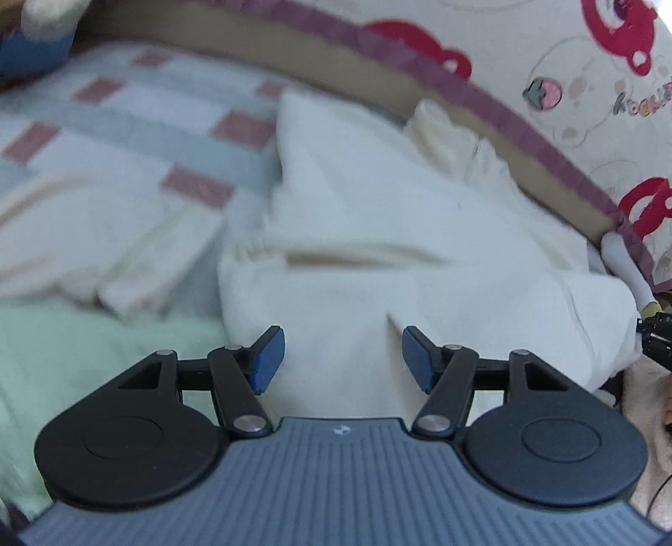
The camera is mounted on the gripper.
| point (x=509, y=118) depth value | 18.0 inches |
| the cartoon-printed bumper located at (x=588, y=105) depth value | 15.2 inches |
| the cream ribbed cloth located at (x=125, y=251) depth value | 7.2 inches |
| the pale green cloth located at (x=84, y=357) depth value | 5.2 inches |
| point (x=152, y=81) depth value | 13.4 inches |
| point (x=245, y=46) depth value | 17.1 inches |
